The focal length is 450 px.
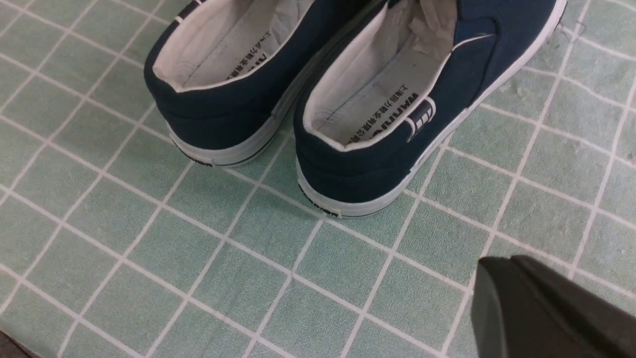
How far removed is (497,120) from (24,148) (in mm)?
322

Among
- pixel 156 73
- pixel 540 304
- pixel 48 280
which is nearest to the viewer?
pixel 540 304

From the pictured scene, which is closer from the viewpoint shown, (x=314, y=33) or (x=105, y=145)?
(x=314, y=33)

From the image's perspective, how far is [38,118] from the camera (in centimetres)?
31.9

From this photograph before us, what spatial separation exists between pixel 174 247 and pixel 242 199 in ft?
0.168

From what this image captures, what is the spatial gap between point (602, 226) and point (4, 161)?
388 millimetres

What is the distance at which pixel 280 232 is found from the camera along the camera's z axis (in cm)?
28.0

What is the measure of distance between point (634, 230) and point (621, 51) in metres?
0.130

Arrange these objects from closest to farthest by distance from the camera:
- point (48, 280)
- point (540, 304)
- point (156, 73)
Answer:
point (540, 304) → point (156, 73) → point (48, 280)

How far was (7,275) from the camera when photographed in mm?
280

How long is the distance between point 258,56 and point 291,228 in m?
0.117

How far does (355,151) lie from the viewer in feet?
0.719

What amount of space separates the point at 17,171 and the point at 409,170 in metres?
0.260

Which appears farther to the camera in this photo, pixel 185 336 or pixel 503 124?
pixel 503 124

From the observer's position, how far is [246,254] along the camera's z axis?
0.276 meters

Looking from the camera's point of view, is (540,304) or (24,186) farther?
(24,186)

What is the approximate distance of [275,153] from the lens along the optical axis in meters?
0.299

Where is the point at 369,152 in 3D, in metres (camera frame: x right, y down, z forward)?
(0.026, -0.015, 0.222)

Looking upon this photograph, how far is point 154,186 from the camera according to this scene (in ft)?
0.971

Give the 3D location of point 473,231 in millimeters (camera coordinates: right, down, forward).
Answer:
(94, 30, 274)

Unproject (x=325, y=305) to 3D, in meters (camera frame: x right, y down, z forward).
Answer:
(0.004, 0.071, 0.263)

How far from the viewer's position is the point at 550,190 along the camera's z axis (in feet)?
0.921

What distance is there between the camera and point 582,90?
304 mm
